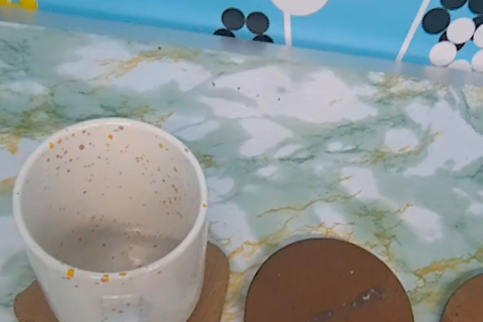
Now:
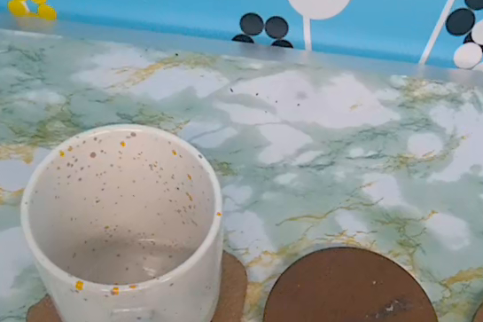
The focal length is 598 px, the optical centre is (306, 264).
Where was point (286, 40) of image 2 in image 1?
[267, 35]
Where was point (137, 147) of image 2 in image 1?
[125, 140]
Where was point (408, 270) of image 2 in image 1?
[384, 261]
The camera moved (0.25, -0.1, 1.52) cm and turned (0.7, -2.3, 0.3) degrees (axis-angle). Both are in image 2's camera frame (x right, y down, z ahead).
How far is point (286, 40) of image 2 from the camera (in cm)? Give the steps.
Same point in image 1: (267, 35)
Lens distortion: small, but non-square pixels can throw off triangulation
Depth by eye ≈ 52.5 cm
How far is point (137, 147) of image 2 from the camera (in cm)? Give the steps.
Same point in image 1: (125, 140)
Lens distortion: small, but non-square pixels can throw off triangulation
Depth by eye ≈ 30.5 cm
